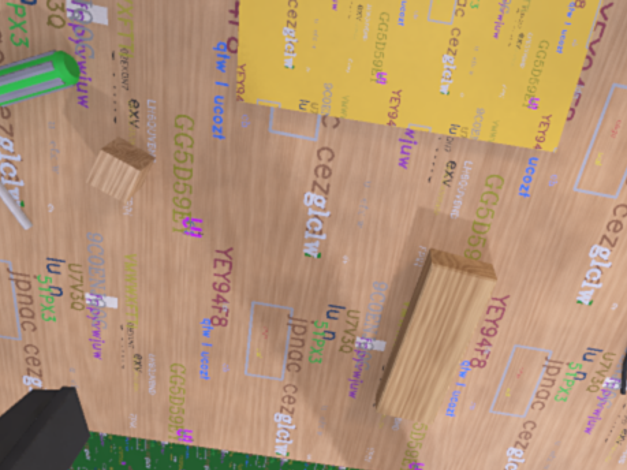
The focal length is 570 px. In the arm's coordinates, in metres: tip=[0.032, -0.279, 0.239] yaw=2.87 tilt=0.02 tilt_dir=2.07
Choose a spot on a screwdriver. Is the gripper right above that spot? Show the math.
Screwdriver: pixel (22, 79)
Spot straight below the gripper: (394, 80)
Gap right in the image ≈ -0.216 m
Gap up in the image ≈ -0.001 m
Image right, in the arm's axes = (cos(yaw), sin(yaw)) = (cos(2.87), sin(2.87)) = (-0.963, 0.268)
Image up, in the arm's axes = (-sin(yaw), cos(yaw)) = (-0.268, -0.963)
Move = gap right × image right + gap up × image up = -0.216 × (-0.963, 0.268) + (-0.001) × (-0.268, -0.963) = (0.208, -0.057) m
New position = tip + move = (0.032, -0.279) + (0.208, -0.057) = (0.240, -0.336) m
Length of the move = √(0.208² + (-0.057)²) = 0.216 m
Lined up (within 0.02 m)? 0.216 ≥ 0.02, so no
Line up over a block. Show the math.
Block: pixel (120, 170)
Spot straight below the gripper: (394, 80)
Gap right in the image ≈ -0.168 m
Gap up in the image ≈ -0.053 m
Image right, in the arm's axes = (cos(yaw), sin(yaw)) = (cos(2.87), sin(2.87)) = (-0.963, 0.268)
Image up, in the arm's axes = (-sin(yaw), cos(yaw)) = (-0.268, -0.963)
Move = gap right × image right + gap up × image up = -0.168 × (-0.963, 0.268) + (-0.053) × (-0.268, -0.963) = (0.176, 0.006) m
New position = tip + move = (0.032, -0.279) + (0.176, 0.006) = (0.208, -0.273) m
Length of the move = √(0.176² + 0.006²) = 0.176 m
Lined up already (within 0.02 m)? 0.176 ≥ 0.02, so no
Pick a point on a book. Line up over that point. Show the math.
Book: pixel (421, 63)
Spot straight below the gripper: (394, 80)
Gap right in the image ≈ 0.016 m
Gap up in the image ≈ 0.011 m
Image right, in the arm's axes = (cos(yaw), sin(yaw)) = (cos(2.87), sin(2.87)) = (-0.963, 0.268)
Image up, in the arm's axes = (-sin(yaw), cos(yaw)) = (-0.268, -0.963)
Move = gap right × image right + gap up × image up = 0.016 × (-0.963, 0.268) + 0.011 × (-0.268, -0.963) = (-0.018, -0.006) m
New position = tip + move = (0.032, -0.279) + (-0.018, -0.006) = (0.014, -0.285) m
Length of the move = √((-0.018)² + (-0.006)²) = 0.019 m
Lined up already (within 0.02 m)? 0.019 < 0.02, so yes
